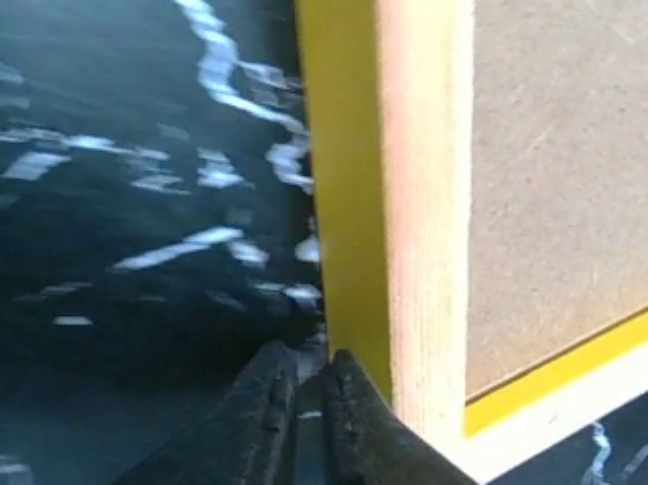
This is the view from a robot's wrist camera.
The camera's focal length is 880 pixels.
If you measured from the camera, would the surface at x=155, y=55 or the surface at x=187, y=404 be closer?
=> the surface at x=155, y=55
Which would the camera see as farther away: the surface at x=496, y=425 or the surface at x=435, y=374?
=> the surface at x=496, y=425
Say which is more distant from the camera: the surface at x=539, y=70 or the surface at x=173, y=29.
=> the surface at x=539, y=70
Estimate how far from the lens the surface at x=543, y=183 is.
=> 166 millimeters
